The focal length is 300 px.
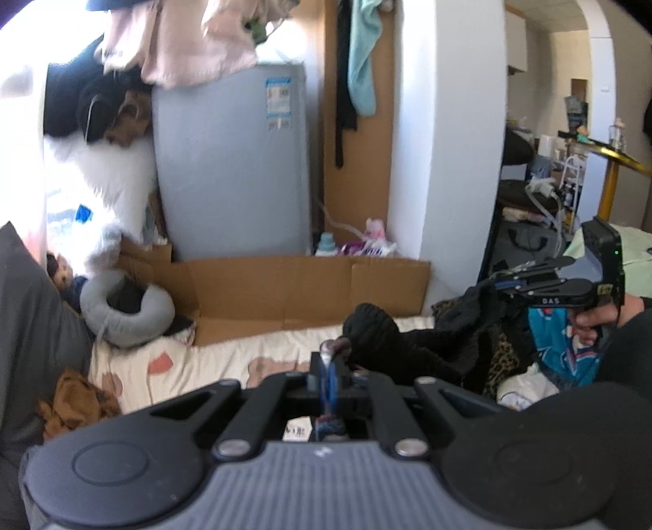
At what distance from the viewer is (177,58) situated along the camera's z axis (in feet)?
1.75

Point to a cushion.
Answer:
(36, 326)

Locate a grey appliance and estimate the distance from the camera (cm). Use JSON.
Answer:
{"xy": [232, 162], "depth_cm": 75.7}

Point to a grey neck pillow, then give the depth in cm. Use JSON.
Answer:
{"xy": [122, 309], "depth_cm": 71.9}

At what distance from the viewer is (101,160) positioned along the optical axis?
627 millimetres

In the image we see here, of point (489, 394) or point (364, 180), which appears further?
point (364, 180)

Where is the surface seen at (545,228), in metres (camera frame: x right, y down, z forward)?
(0.936, -0.251, 0.977)

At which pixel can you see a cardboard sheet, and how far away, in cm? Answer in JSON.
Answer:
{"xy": [309, 285], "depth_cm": 91.7}

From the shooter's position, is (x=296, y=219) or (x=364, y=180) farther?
(x=364, y=180)

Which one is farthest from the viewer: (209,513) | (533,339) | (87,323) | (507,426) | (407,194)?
(407,194)

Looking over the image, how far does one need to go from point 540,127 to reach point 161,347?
163.00 inches

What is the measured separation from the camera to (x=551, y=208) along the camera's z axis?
2.890 feet

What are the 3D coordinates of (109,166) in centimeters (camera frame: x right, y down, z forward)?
(-60.8, -34.8, 64.5)

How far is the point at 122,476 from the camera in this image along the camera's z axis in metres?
0.04

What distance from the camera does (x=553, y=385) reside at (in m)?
0.65

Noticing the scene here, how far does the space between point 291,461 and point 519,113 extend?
3.89m

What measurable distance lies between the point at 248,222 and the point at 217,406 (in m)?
0.83

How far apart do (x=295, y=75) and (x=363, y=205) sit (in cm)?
57.0

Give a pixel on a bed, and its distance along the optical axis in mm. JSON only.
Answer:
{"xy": [228, 359], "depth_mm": 787}

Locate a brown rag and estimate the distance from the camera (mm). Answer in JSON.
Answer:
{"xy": [77, 401], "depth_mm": 466}

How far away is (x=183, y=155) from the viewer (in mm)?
731

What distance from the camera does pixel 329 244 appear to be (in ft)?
3.14

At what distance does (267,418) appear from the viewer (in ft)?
0.24
